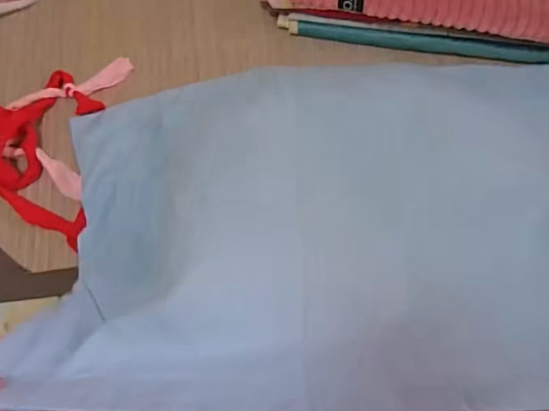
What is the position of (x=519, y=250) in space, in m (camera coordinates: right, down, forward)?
(0.291, 0.050, 0.590)

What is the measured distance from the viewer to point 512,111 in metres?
0.632

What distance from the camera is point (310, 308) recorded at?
534mm

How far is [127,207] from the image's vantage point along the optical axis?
2.280 feet

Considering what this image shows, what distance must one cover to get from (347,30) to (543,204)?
0.388m

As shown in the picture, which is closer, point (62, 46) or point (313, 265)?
point (313, 265)

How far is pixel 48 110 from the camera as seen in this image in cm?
75.3

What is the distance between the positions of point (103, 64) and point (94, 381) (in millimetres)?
507

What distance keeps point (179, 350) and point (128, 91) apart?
0.441m

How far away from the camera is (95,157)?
71.6 cm

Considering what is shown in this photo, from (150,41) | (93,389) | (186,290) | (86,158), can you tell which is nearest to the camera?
(93,389)

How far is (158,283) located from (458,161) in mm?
408

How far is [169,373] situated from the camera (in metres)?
0.486

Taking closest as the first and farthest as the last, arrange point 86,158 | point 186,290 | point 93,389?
point 93,389 → point 186,290 → point 86,158

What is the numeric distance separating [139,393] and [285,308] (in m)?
0.164

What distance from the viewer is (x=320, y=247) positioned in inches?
22.81

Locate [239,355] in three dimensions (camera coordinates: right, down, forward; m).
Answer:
(-0.036, 0.146, 0.502)

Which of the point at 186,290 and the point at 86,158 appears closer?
the point at 186,290

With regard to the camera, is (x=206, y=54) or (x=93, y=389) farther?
(x=206, y=54)

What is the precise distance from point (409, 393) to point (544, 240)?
0.884 ft

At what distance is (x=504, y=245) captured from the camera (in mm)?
597

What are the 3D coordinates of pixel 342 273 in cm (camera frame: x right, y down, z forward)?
(7.6, 7.5, 56.3)

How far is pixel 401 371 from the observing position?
1.571 feet
